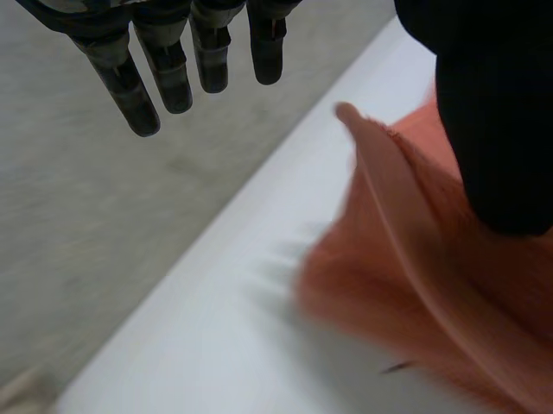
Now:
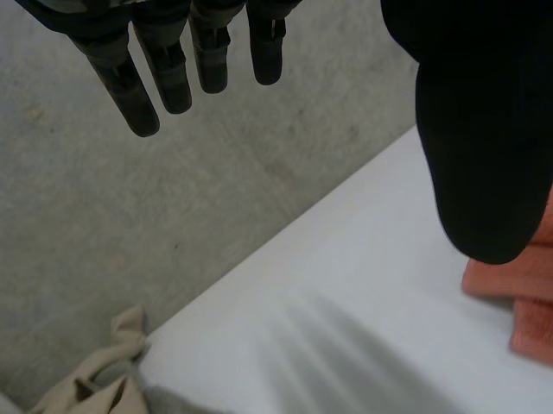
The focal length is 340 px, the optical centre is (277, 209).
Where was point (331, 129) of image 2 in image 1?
[223, 118]
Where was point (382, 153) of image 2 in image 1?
[285, 136]
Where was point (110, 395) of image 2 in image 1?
out of view
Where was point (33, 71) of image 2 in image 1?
out of view
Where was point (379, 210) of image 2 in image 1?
[283, 193]
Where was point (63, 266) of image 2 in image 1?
out of view
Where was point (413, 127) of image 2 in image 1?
[312, 103]
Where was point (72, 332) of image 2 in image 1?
out of view
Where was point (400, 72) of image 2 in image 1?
[287, 47]
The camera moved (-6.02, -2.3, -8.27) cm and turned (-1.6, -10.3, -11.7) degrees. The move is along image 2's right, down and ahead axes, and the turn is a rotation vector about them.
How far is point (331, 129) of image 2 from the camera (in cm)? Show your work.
In image 1: (223, 118)
Lens distortion: small
Without the rotation = (223, 118) rotated by (1.6, 10.3, 11.7) degrees = (304, 106)
Shift in x = 304 - 331 = -27 px
Pixels from centre = 304 - 277 = 27 px
Depth = (focal length * move right - pixels from centre * move ahead) / shift = (340 * (-6.02) - 27 * (-8.27)) / (-27) = (-2046.8 - (-223.29)) / (-27) = -1823.51 / (-27) = 67.5 cm
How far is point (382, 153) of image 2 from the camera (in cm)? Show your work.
In image 1: (285, 136)
Lens distortion: small
Without the rotation = (285, 136) rotated by (1.6, 10.3, 11.7) degrees = (363, 134)
Shift in x = 363 - 382 = -19 px
Pixels from centre = 363 - 277 = 86 px
Depth = (focal length * move right - pixels from centre * move ahead) / shift = (340 * (-6.02) - 86 * (-8.27)) / (-19) = (-2046.8 - (-711.22)) / (-19) = -1335.58 / (-19) = 70.3 cm
